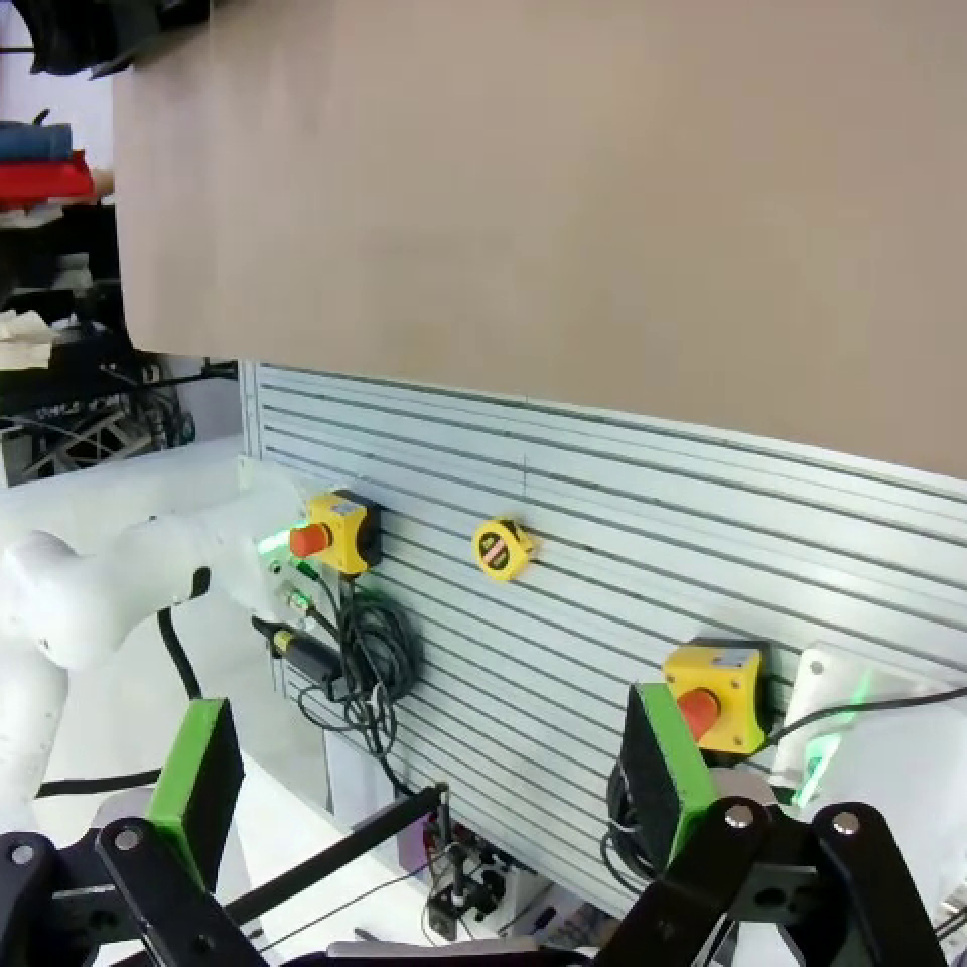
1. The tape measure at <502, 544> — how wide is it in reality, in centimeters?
Close to 6.1 cm.
